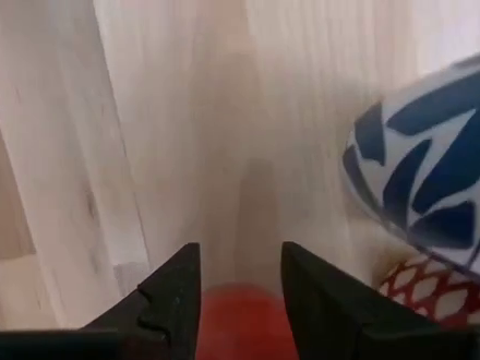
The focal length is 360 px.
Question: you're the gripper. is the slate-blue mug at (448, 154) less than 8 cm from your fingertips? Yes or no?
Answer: yes

